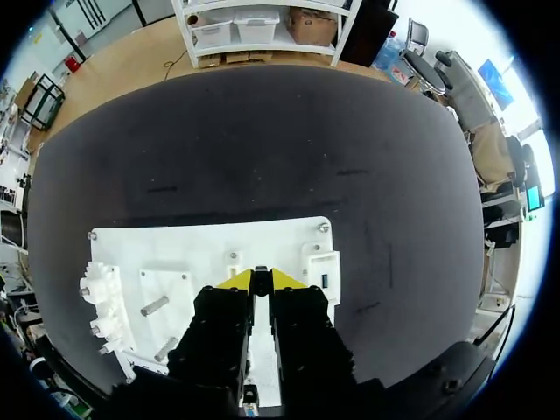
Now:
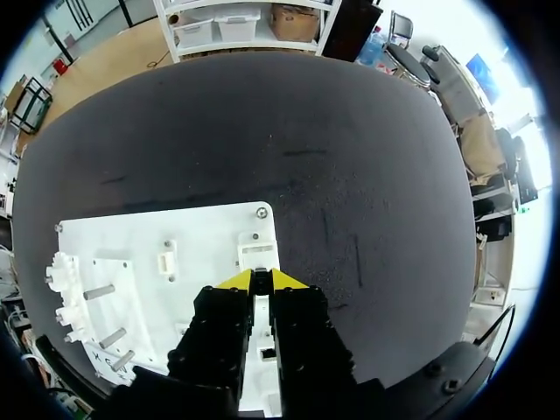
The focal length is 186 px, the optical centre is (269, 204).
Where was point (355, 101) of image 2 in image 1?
[389, 122]
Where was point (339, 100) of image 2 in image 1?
[376, 121]
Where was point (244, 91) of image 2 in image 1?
[295, 109]
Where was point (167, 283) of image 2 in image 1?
hidden
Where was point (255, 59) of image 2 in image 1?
[299, 74]
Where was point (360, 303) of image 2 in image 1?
[390, 301]
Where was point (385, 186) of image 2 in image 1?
[413, 202]
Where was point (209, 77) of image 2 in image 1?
[258, 90]
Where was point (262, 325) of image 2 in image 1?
hidden
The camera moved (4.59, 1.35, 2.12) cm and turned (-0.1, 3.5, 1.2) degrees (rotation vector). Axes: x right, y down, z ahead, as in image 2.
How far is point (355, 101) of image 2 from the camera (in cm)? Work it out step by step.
Match in image 1: (389, 122)
Lens distortion: too large to triangulate
Depth ≈ 20.3 cm
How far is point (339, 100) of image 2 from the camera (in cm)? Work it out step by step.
Match in image 1: (376, 121)
Lens distortion: too large to triangulate
Depth ≈ 20.0 cm
